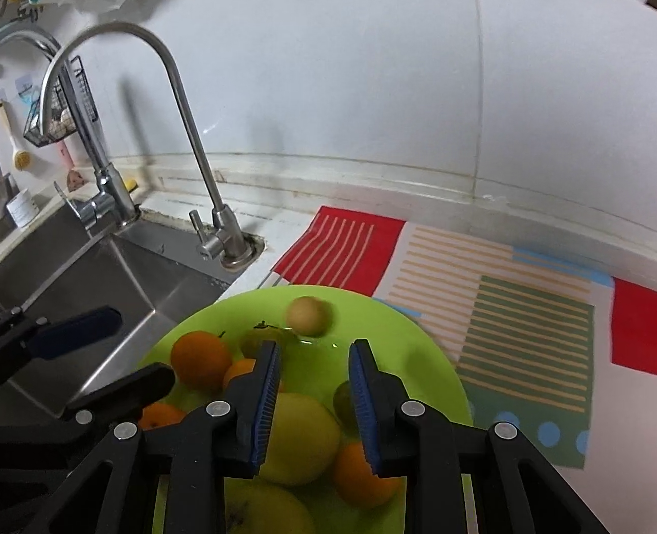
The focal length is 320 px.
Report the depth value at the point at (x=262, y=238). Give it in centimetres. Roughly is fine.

33 cm.

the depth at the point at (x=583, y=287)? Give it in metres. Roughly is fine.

0.20 m.

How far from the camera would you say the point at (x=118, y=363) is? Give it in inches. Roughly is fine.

10 in.

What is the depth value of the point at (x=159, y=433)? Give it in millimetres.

68 mm.

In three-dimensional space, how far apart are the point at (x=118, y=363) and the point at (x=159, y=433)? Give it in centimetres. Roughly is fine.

25 cm.

